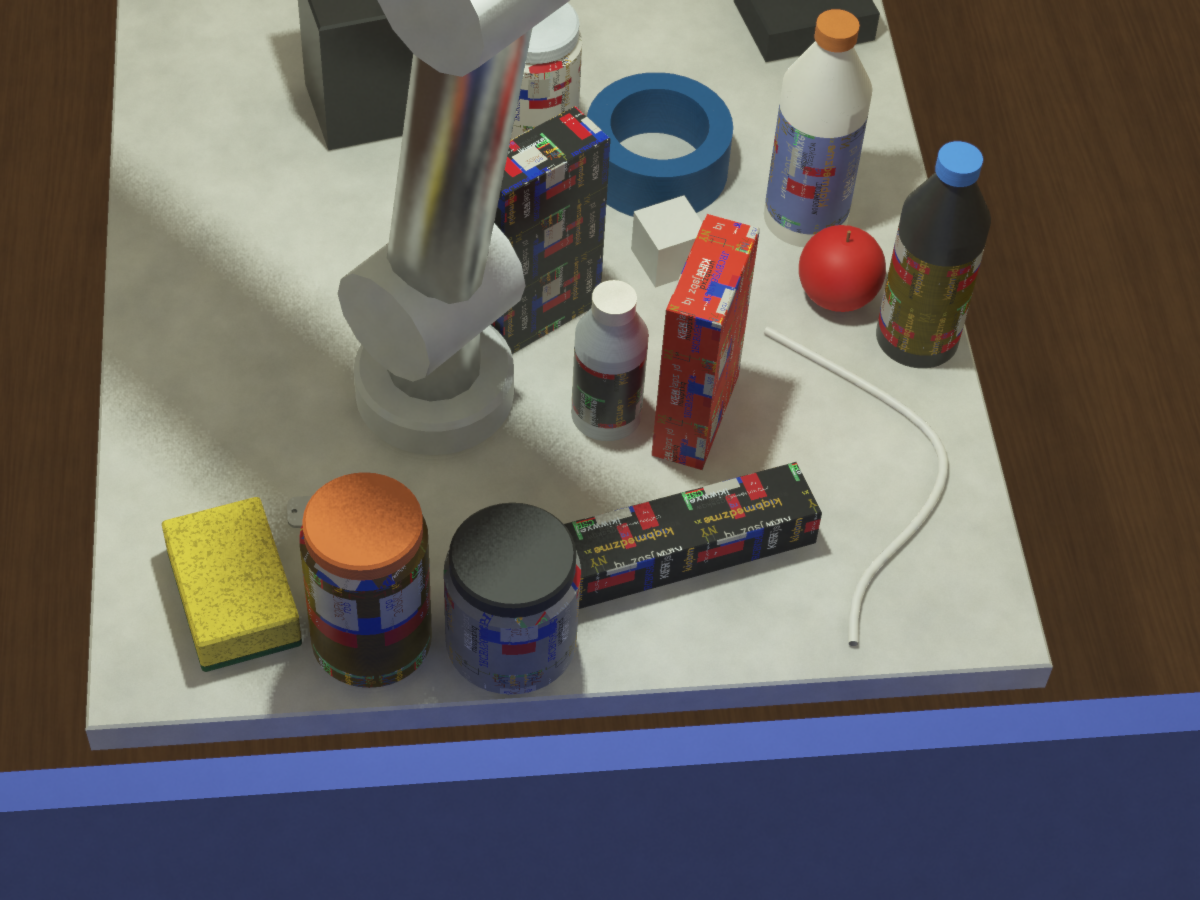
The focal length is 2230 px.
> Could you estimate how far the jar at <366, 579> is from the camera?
Depth: 135 centimeters.
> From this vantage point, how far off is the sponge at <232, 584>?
The sponge at <232, 584> sits about 145 centimeters away.
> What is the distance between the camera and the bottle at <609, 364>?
151 centimeters or so.
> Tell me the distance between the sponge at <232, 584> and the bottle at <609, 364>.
The distance is about 29 centimeters.
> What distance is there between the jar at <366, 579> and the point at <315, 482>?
Roughly 21 centimeters in a straight line.
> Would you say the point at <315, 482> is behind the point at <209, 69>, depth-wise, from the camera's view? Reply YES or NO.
NO
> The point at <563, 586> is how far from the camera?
Around 138 centimeters.
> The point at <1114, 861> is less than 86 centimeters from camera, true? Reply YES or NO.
NO
